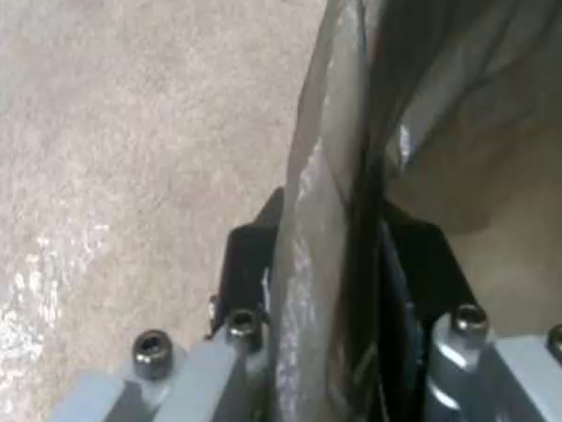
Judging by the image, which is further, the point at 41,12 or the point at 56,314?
the point at 41,12

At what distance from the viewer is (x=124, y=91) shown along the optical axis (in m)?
0.336

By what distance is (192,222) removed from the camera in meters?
0.303

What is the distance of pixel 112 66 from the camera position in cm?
34.3

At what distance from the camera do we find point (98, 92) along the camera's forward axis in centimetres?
33.6

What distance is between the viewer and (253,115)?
1.081 ft

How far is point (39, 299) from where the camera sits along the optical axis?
0.950 ft

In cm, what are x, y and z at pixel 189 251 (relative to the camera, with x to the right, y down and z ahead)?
(-5.9, 2.0, 29.7)

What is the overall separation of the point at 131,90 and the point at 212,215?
0.326 ft

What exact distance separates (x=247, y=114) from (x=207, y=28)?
0.218ft

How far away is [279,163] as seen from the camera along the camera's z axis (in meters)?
0.320

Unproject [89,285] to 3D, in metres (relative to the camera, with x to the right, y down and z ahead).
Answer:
(-0.123, 0.036, 0.292)

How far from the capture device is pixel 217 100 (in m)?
0.332

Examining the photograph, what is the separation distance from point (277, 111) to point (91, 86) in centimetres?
13.9

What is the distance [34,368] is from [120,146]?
12.3cm

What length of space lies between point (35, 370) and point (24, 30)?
0.660 ft

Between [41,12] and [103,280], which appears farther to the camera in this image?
[41,12]

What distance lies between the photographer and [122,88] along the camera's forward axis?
33.7cm

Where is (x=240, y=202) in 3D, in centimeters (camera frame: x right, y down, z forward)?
(-2.7, -0.4, 30.8)

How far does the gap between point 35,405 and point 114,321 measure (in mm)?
58

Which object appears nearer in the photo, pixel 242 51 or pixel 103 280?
pixel 103 280
